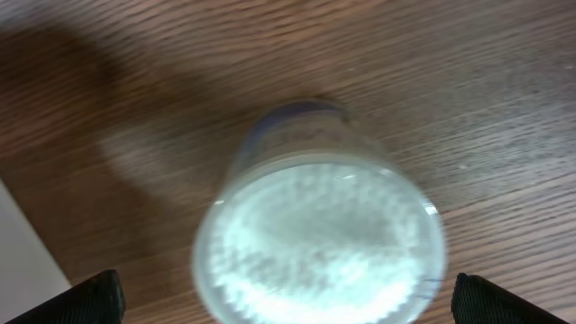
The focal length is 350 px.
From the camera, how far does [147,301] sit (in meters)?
0.23

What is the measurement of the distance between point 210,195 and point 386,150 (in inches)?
3.91

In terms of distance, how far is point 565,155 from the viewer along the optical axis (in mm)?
182

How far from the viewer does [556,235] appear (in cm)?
20.3

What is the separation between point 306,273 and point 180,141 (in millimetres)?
101

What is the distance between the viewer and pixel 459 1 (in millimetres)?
152

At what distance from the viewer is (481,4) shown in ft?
0.50

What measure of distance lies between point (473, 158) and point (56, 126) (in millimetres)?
219

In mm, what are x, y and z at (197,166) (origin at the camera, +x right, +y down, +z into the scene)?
(-48, 2, 186)

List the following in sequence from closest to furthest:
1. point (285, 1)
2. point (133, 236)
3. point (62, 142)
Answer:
point (285, 1), point (62, 142), point (133, 236)

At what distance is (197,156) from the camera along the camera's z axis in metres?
0.18

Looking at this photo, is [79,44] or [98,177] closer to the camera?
[79,44]

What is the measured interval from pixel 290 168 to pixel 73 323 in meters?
0.06

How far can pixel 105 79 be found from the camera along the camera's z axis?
6.58 inches

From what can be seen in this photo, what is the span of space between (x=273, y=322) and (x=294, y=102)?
0.10 meters

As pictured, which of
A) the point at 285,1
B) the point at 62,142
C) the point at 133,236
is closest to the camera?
the point at 285,1

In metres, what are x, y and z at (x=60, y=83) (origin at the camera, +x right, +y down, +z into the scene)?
(-0.110, -0.038, 0.168)

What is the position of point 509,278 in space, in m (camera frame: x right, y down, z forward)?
(0.144, 0.076, 0.217)

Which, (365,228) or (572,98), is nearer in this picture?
(365,228)

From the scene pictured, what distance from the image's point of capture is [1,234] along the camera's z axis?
0.618 ft

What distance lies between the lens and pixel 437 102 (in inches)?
6.72

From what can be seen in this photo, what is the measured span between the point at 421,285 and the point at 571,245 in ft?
0.52

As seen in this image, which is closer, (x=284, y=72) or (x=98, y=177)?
(x=284, y=72)
